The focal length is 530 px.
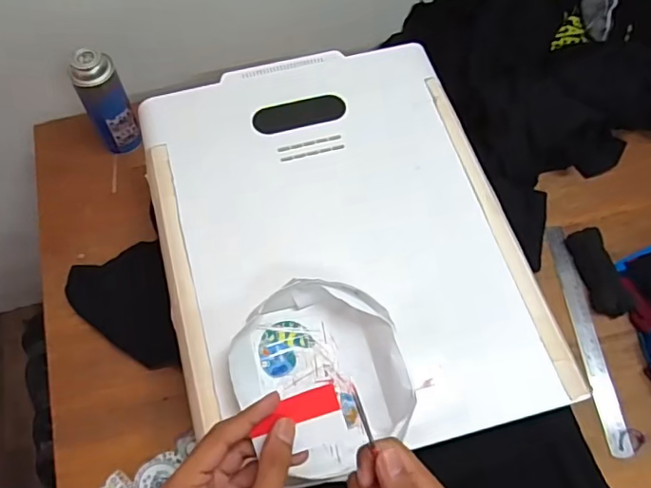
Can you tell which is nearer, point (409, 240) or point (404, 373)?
point (404, 373)

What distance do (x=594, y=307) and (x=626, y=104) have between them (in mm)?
317

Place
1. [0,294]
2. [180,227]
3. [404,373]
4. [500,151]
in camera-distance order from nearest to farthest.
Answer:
[404,373]
[180,227]
[500,151]
[0,294]

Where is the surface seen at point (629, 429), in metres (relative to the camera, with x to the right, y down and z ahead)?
(0.389, 0.238, 0.709)

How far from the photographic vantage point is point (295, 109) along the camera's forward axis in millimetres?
691

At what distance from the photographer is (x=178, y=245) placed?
60.1 cm

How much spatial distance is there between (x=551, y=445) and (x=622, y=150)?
1.695ft

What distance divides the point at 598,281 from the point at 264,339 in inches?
19.92

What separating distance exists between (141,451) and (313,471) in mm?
272

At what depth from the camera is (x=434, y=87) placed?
71.5cm

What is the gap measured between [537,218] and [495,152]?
11.9cm

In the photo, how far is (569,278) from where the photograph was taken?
31.26 inches

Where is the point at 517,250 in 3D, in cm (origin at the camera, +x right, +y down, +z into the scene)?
(22.1, 0.7, 62.9)

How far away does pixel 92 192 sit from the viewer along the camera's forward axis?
0.816 m

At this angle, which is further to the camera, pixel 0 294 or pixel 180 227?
pixel 0 294

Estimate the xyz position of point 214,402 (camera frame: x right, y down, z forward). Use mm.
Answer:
(-114, 161, 533)

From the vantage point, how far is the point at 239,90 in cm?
69.6

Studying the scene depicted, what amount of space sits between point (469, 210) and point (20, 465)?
1.299 meters

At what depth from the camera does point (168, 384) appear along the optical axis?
696mm

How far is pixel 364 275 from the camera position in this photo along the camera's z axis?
0.606 meters

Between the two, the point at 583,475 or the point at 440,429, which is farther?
the point at 583,475

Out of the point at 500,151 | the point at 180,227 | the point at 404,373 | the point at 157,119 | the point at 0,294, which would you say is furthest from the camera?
the point at 0,294

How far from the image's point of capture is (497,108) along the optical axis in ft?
2.680
